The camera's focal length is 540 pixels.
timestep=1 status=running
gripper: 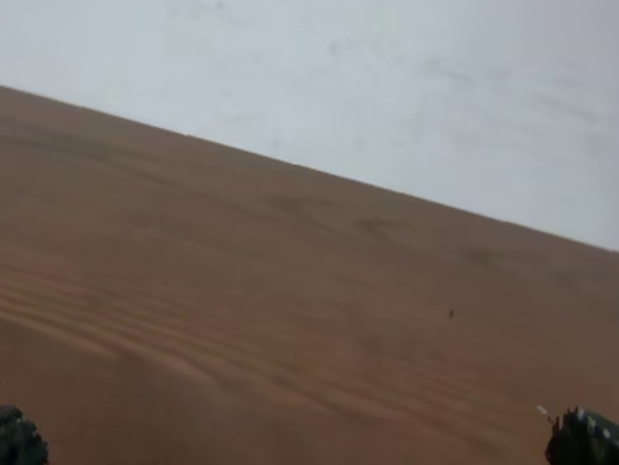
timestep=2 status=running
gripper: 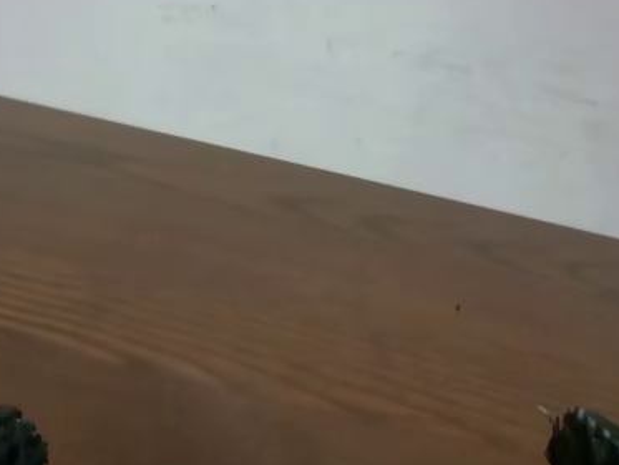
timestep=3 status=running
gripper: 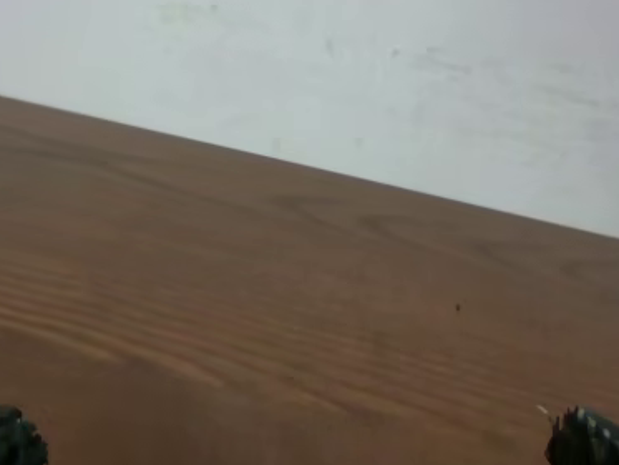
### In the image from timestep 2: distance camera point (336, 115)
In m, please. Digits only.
0.590

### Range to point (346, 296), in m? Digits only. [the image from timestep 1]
0.422

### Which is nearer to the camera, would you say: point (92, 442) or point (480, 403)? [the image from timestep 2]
point (92, 442)

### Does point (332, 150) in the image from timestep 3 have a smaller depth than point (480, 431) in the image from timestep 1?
no

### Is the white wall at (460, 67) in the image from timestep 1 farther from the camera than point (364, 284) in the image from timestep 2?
yes

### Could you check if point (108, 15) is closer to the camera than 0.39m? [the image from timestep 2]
no

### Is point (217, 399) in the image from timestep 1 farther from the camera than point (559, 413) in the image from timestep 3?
no

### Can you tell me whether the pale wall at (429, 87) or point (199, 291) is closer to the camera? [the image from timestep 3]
point (199, 291)

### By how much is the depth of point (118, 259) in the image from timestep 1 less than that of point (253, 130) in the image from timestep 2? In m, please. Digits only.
0.216

